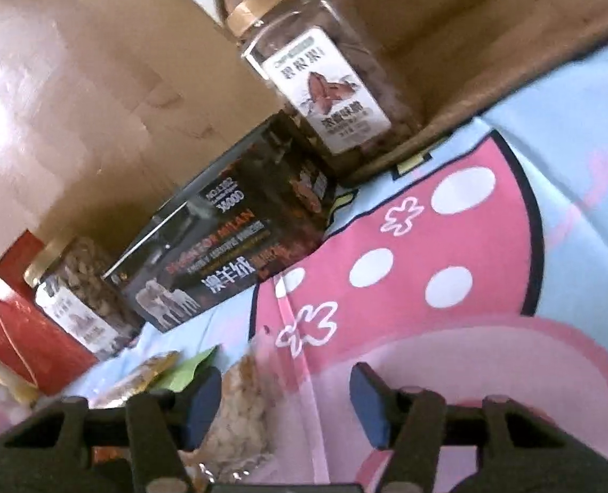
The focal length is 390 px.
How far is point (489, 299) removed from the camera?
0.464 feet

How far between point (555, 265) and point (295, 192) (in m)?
0.187

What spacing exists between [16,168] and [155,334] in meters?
0.339

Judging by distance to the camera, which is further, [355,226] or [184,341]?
[184,341]

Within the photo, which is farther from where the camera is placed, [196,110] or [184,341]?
[196,110]

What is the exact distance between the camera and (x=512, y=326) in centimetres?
12.6

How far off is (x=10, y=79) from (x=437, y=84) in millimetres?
501

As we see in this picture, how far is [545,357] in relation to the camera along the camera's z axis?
108 mm

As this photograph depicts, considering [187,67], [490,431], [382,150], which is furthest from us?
[187,67]

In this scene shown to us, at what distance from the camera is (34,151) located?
438 mm

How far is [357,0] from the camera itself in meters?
0.324

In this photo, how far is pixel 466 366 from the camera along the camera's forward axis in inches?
5.04

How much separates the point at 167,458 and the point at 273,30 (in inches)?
11.58

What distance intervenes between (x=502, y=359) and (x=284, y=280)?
169 mm

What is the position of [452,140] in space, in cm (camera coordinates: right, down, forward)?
(10.1, -7.3, 25.0)

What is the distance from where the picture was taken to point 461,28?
0.327 m

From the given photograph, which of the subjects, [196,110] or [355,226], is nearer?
[355,226]

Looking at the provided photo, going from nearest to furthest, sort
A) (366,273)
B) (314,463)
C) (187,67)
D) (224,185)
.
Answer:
(314,463), (366,273), (224,185), (187,67)

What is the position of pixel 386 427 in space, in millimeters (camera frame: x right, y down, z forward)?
(20, 42, 85)

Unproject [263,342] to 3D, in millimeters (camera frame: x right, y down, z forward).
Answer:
(-24, 57, 229)

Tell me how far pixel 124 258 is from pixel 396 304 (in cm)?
24.1

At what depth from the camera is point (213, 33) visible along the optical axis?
1.200 feet

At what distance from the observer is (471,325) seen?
5.49 inches
